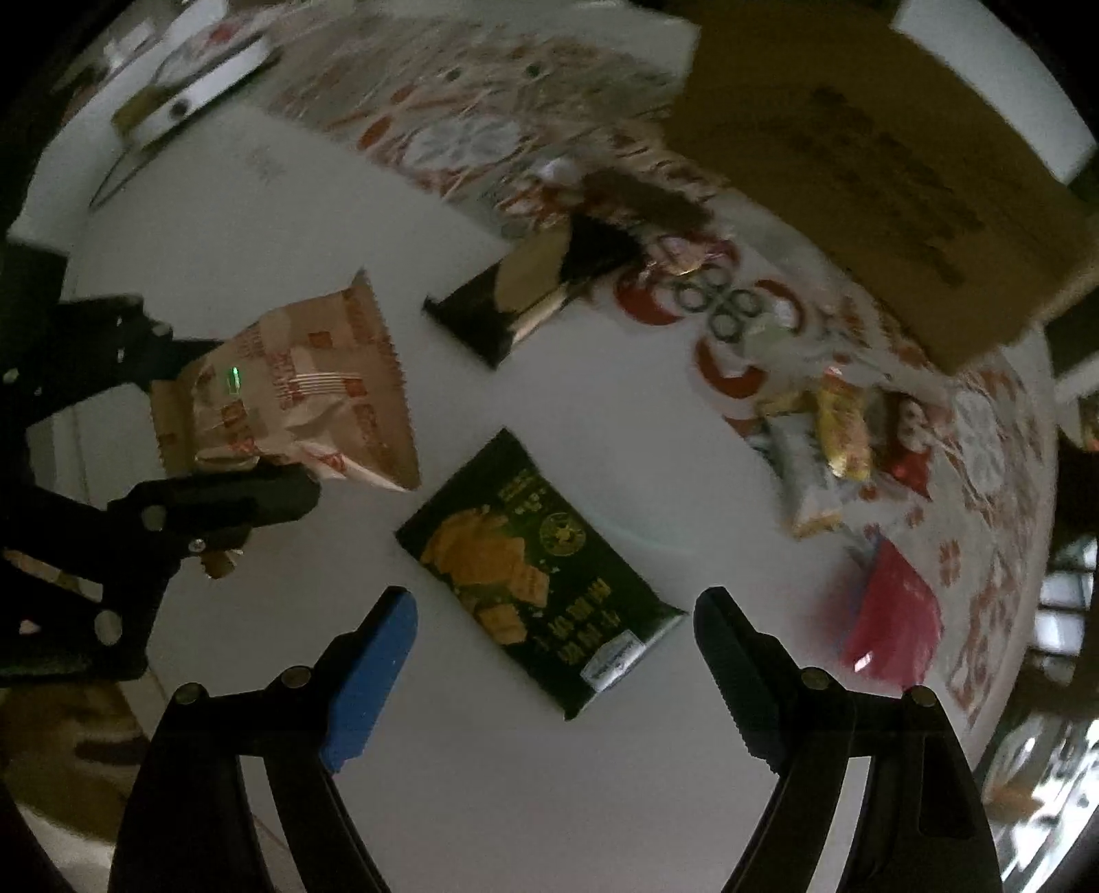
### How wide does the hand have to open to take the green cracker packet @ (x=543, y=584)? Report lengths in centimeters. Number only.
4.5

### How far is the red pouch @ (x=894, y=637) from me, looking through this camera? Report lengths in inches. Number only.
4.5

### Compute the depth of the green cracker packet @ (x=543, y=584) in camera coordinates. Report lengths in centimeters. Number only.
12.5

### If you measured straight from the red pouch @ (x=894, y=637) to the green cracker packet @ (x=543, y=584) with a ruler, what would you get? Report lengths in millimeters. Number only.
136

